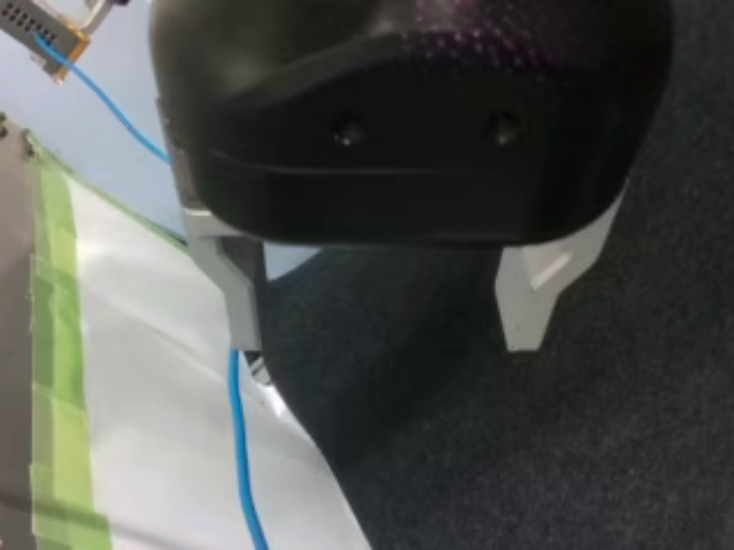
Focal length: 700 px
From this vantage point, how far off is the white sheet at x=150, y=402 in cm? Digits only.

53.3

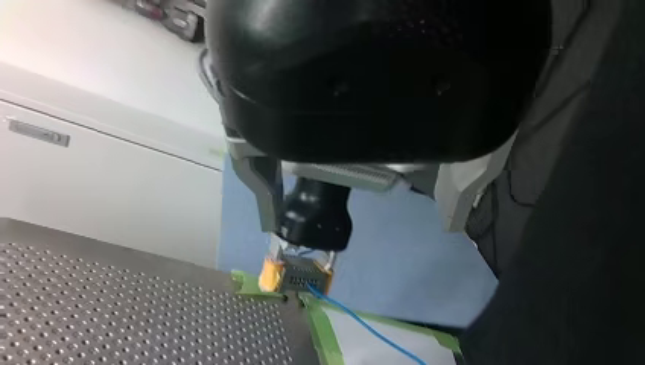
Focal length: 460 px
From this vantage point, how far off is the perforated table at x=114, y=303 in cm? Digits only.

56.6

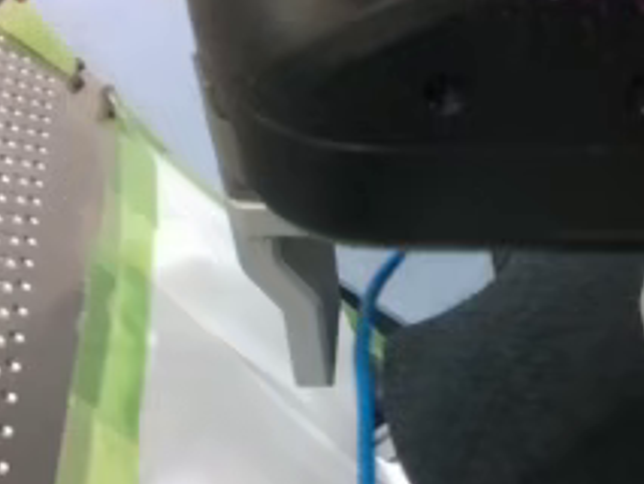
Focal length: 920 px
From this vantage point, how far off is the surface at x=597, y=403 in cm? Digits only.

68.8

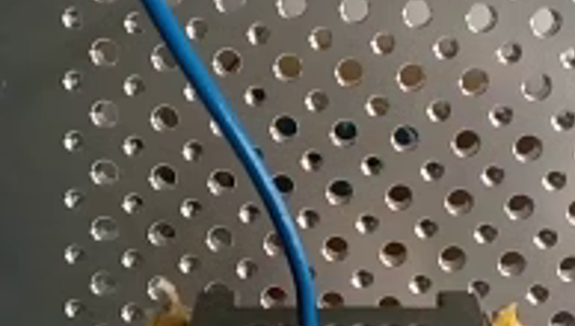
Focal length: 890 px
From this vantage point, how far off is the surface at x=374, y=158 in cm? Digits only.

30.0

